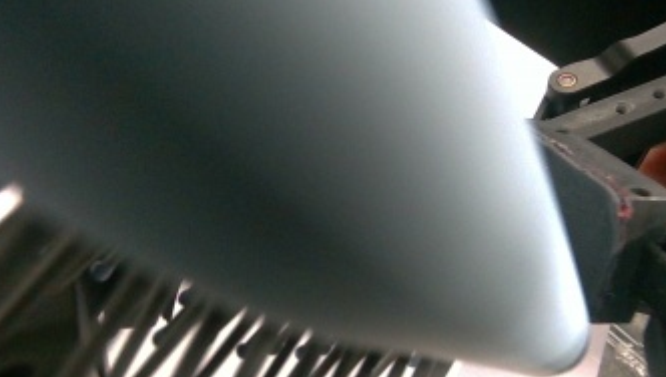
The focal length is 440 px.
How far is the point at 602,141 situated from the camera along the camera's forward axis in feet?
0.325

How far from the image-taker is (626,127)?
0.317 ft

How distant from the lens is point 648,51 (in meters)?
0.100

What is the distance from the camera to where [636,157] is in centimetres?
11.5

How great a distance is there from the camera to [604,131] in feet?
0.317

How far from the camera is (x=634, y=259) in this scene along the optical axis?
0.090 meters

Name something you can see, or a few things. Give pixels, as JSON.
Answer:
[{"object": "bristles", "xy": [241, 353]}]

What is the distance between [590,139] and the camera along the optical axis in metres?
0.097

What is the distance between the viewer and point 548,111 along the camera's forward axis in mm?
110
